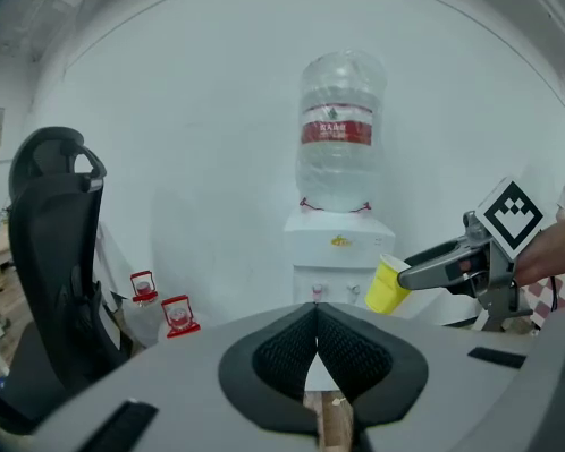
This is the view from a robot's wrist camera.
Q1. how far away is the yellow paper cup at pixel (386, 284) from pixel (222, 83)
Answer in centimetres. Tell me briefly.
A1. 88.3 centimeters or so.

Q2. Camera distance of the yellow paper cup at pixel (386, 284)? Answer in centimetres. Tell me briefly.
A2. Maybe 20.6 centimeters.

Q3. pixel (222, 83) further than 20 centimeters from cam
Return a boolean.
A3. true

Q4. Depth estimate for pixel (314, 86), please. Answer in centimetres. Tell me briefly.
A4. I'd say 36.7 centimeters.

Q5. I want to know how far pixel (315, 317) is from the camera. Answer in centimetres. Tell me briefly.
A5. The depth is 9.7 centimeters.

